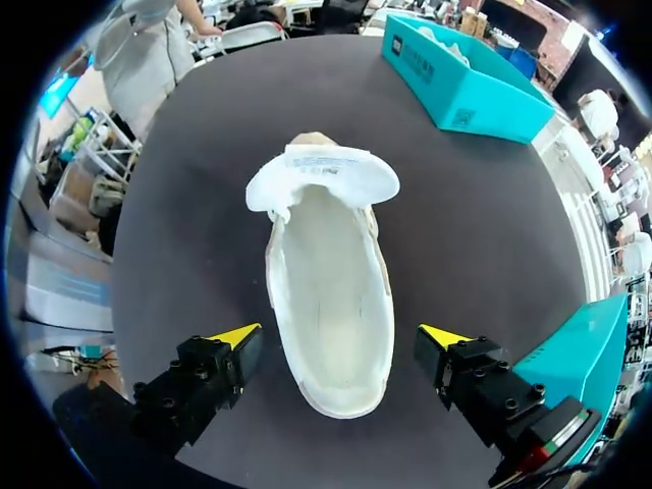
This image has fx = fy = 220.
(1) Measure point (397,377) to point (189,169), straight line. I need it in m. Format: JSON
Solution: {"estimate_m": 0.433}
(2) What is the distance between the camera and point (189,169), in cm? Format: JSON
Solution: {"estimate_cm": 28.0}
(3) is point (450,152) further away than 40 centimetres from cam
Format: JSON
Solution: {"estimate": false}
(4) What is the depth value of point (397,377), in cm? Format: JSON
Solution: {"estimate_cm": 20.7}
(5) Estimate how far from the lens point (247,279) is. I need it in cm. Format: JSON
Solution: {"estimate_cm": 23.4}
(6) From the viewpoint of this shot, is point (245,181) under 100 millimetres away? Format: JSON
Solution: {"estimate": false}
